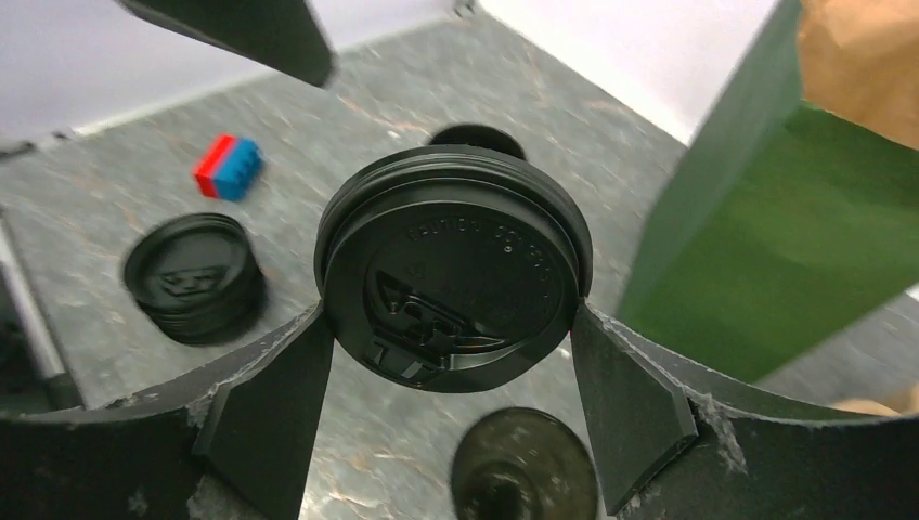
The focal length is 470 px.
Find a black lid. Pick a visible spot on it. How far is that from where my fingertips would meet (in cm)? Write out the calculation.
Where the fingertips would meet: at (452, 314), depth ≈ 15.0 cm
Black lid: at (193, 273), depth ≈ 35.8 cm
Ahead = object depth - fingertip depth = 35.8 - 15.0 = 20.8 cm
Right of the fingertips ≈ -20.1 cm
Down from the fingertips ≈ -0.7 cm
Straight-line distance = √(ahead² + right² + down²) = √(20.8² + (-20.1)² + (-0.7)²) = 28.9 cm
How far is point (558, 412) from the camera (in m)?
0.392
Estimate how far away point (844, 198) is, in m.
0.238
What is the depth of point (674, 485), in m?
0.078
